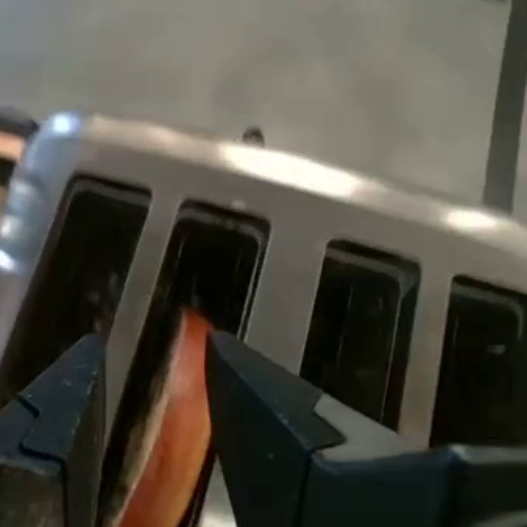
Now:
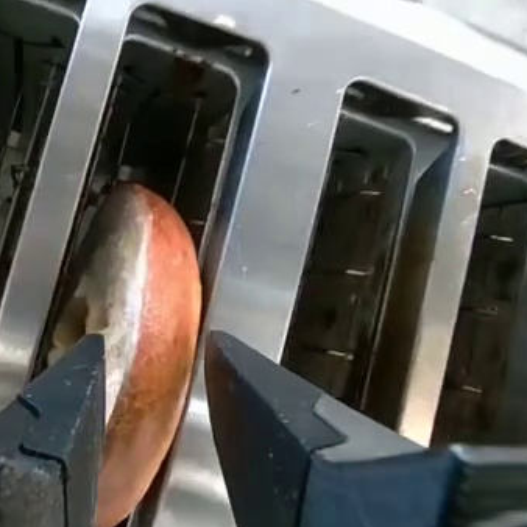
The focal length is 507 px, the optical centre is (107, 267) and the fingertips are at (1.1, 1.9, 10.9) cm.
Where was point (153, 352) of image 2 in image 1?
[178, 408]
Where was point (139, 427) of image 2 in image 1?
[170, 471]
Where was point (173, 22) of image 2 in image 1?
[209, 207]
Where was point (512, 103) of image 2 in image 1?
[464, 249]
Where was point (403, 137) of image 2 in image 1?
[389, 275]
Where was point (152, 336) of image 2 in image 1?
[177, 396]
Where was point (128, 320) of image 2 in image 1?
[171, 392]
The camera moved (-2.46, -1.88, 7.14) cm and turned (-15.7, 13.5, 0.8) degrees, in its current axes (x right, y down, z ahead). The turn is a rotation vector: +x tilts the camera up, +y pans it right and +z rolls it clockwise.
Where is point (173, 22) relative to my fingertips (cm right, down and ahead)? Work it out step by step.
In image 1: (209, 207)
Lens distortion: small
Corrected for the turn = (209, 207) rotated by (15.7, -13.5, -0.8) degrees = (89, 59)
Shift in x = 89 - 173 = -84 px
Pixels from centre = 89 - 107 = -18 px
Depth = (focal length * move right - pixels from centre * move ahead) / shift = (507 * (-2.46) - (-18) * 7.14) / (-84) = (-1247.22 - (-128.52)) / (-84) = -1118.7 / (-84) = 13.3 cm
Right of the camera = (x - centre x) * depth / focal length = (173 - 107) * 13.3 / 507 = 1.7 cm
Down from the camera = (y - centre y) * depth / focal length = (22 - 267) * 13.3 / 507 = -6.4 cm
Offset = (right, down, depth) - fingertips = (1.7, -6.4, 13.3) - (1.1, 1.9, 10.9) = (0.6, -8.3, 2.4) cm
Would closing now pinch that exact spot? no
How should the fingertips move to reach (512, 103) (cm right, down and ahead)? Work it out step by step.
In image 1: (464, 249)
Lens distortion: small
Corrected for the turn = (464, 249) rotated by (15.7, -13.5, -0.8) degrees = (318, 112)
Shift in x = 318 - 512 = -194 px
Pixels from centre = 318 - 107 = 211 px
Depth = (focal length * move right - pixels from centre * move ahead) / shift = (507 * (-2.46) - 211 * 7.14) / (-194) = (-1247.22 - 1506.54) / (-194) = -2753.76 / (-194) = 14.2 cm
Right of the camera ≈ 11.5 cm
Down from the camera ≈ -4.6 cm
Offset = (right, down, depth) - fingertips = (11.5, -4.6, 14.2) - (1.1, 1.9, 10.9) = (10.4, -6.5, 3.3) cm
Would closing now pinch that exact spot? no
